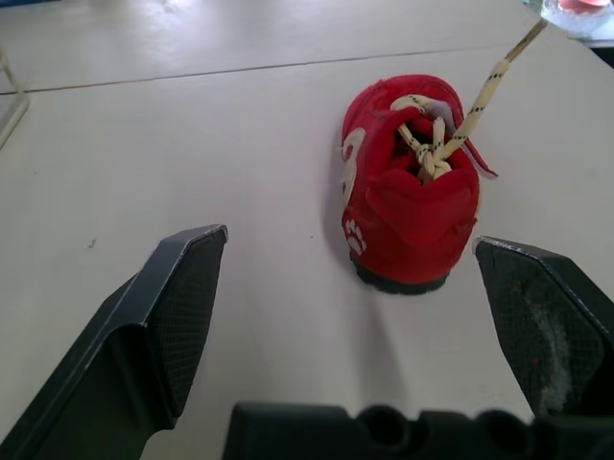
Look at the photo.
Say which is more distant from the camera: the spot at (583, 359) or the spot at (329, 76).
The spot at (329, 76).
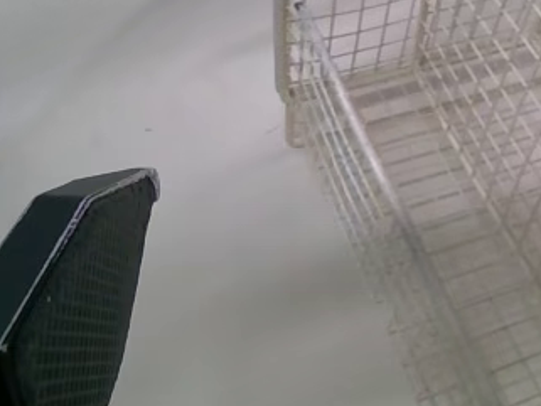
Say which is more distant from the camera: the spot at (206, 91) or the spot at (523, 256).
The spot at (206, 91).
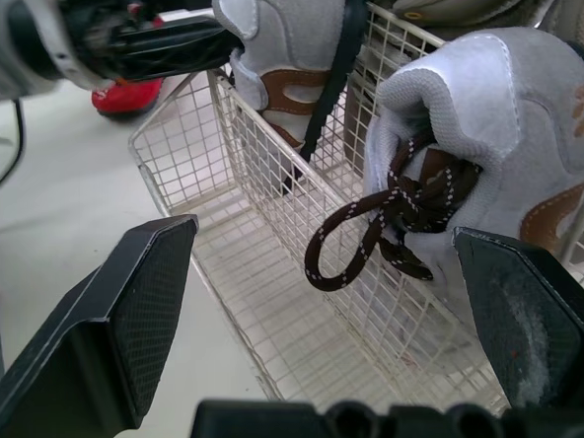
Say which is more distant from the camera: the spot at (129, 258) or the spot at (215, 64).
The spot at (215, 64).
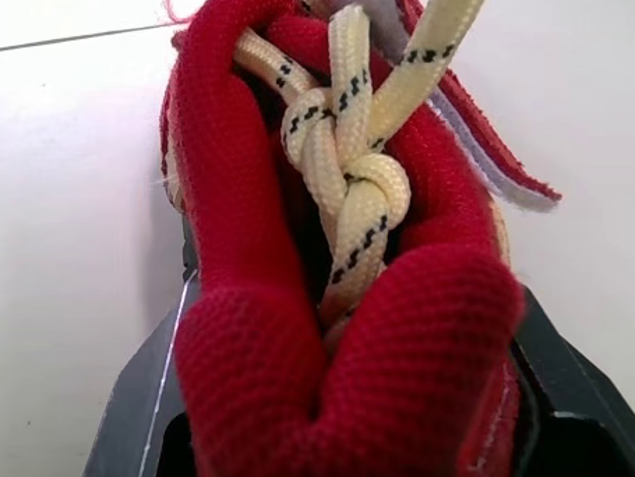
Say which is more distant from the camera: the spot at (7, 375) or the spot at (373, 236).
The spot at (7, 375).
